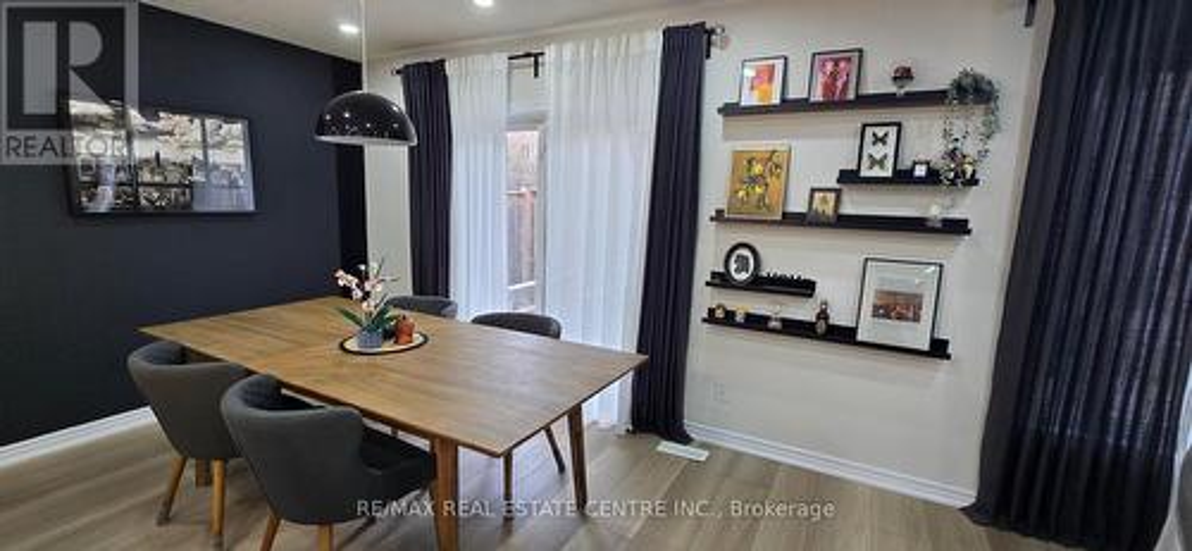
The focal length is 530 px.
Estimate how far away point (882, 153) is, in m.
2.477
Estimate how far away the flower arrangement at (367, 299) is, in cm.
230.3
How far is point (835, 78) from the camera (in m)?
2.492
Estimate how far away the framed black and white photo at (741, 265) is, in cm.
285.7
